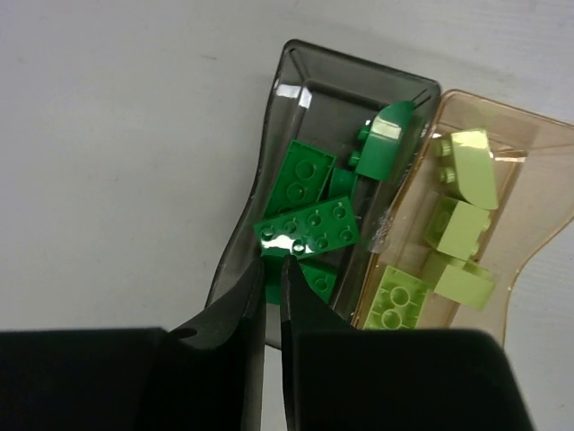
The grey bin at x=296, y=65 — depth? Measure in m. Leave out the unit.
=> 0.189
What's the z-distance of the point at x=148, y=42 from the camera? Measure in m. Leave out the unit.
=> 0.250
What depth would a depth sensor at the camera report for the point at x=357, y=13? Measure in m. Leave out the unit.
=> 0.226
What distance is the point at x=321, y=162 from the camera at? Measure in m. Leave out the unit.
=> 0.232
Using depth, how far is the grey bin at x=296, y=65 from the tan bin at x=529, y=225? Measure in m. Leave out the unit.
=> 0.180
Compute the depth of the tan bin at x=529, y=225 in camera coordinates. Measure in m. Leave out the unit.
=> 0.229
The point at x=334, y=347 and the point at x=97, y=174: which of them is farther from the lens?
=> point at x=97, y=174
